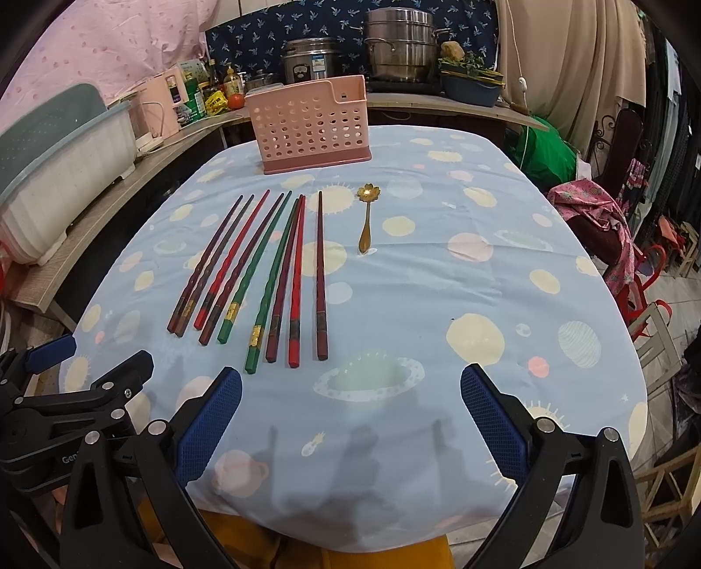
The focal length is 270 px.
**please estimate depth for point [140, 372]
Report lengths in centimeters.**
I'd say 11.9 cm.

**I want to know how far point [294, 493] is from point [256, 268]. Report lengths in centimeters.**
Estimated: 20.8 cm.

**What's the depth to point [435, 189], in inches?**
13.0 in or so.

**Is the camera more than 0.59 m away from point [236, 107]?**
yes

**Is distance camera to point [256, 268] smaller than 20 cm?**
no

